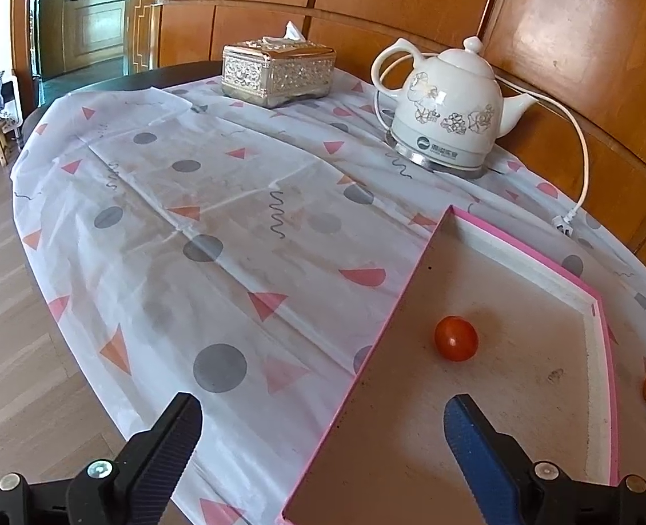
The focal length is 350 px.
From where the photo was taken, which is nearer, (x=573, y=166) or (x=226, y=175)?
(x=226, y=175)

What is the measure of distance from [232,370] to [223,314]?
40 mm

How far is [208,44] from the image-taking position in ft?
2.933

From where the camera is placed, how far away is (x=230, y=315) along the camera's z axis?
0.705ft

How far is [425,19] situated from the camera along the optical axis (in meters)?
0.501

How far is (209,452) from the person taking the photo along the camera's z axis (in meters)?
0.161

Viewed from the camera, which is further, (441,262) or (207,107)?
(207,107)

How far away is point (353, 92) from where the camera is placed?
2.056ft

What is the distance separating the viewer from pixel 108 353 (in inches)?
7.78

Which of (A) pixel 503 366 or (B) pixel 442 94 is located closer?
(A) pixel 503 366

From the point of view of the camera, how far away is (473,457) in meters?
0.081

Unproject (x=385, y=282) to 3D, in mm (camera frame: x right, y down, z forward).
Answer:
(47, 15, 267)

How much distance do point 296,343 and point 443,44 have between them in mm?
578

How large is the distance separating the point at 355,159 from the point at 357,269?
0.195 meters

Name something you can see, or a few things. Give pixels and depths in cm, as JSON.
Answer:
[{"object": "tissue box", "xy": [276, 68], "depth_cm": 48.0}, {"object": "kettle", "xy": [443, 113], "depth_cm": 40.5}]

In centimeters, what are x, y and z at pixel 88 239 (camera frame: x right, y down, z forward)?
(-19.6, -2.4, 24.7)

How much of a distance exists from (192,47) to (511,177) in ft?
3.378

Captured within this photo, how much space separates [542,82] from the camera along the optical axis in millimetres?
422
